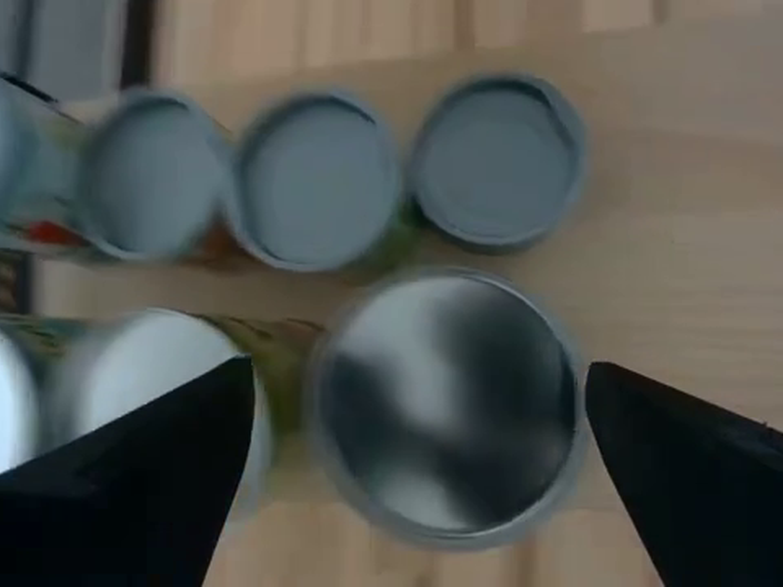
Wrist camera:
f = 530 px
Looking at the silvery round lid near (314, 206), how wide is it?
2.3 inches
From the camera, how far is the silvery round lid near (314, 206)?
7.2 inches
